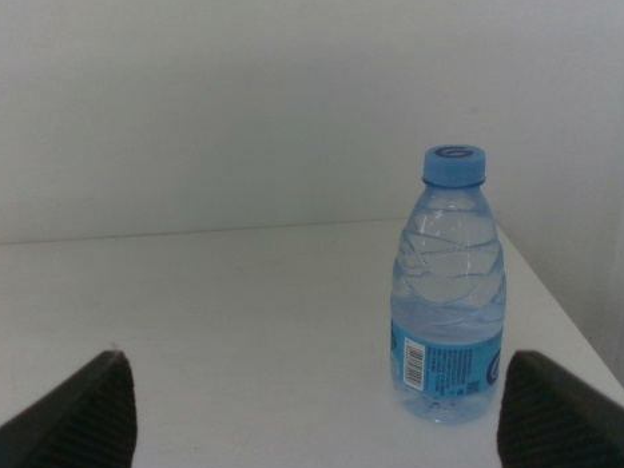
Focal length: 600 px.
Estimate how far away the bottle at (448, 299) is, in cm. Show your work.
Actual size ~ 16.5 cm
Opposite edges: (448, 146), (448, 423)
Apparent size = 423 - 146 = 277 px
Distance = focal length * actual size / apparent size = 600 * 16.5 / 277 = 35.7 cm
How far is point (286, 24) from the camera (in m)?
0.57
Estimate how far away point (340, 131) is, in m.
0.62
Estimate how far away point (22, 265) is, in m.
0.59
